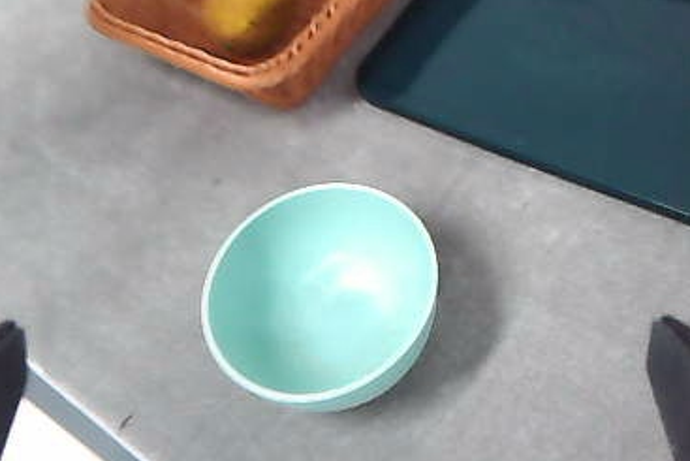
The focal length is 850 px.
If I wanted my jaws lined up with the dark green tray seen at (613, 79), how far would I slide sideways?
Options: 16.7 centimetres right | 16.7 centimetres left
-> 16.7 centimetres right
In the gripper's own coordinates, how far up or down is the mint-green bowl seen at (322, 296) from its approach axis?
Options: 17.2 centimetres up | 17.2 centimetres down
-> 17.2 centimetres down
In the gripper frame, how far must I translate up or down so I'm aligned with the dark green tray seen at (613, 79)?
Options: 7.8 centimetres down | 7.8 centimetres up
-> 7.8 centimetres down
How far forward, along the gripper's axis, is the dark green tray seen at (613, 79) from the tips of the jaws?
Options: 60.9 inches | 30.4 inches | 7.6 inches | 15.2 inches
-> 15.2 inches
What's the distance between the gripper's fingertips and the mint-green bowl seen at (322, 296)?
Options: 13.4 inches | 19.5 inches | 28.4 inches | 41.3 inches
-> 13.4 inches
